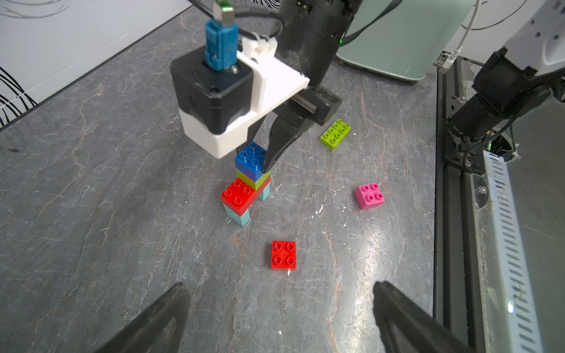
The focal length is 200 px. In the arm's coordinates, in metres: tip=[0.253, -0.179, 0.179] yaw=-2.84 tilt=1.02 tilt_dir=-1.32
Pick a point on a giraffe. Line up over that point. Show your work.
Giraffe: at (244, 189)
Where the gripper would land: (269, 300)
Error right in the image: about -0.035 m
Error up in the image: about 0.112 m
Image right, in the arm's axes = (cos(yaw), sin(yaw)) = (cos(-2.84), sin(-2.84)) = (-0.955, -0.297)
Image up, in the arm's axes = (-sin(yaw), cos(yaw)) = (0.297, -0.955)
Move = error right * image right + error up * image up = -0.035 * (-0.955, -0.297) + 0.112 * (0.297, -0.955) = (0.067, -0.097) m
New position = tip + move = (0.253, -0.179) + (0.067, -0.097) = (0.320, -0.276) m
Distance to move = sqrt(0.067^2 + (-0.097)^2) = 0.118 m
Lined up before moving (within 0.02 m)? 0.118 >= 0.02, so no
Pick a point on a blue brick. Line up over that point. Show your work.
Blue brick: at (250, 157)
Where the gripper would land: (269, 300)
Error right in the image: about -0.028 m
Error up in the image: about 0.130 m
Image right, in the arm's axes = (cos(yaw), sin(yaw)) = (cos(-2.84), sin(-2.84)) = (-0.955, -0.297)
Image up, in the arm's axes = (-sin(yaw), cos(yaw)) = (0.297, -0.955)
Move = error right * image right + error up * image up = -0.028 * (-0.955, -0.297) + 0.130 * (0.297, -0.955) = (0.065, -0.116) m
New position = tip + move = (0.253, -0.179) + (0.065, -0.116) = (0.318, -0.295) m
Distance to move = sqrt(0.065^2 + (-0.116)^2) = 0.133 m
Lined up before moving (within 0.02 m)? 0.133 >= 0.02, so no
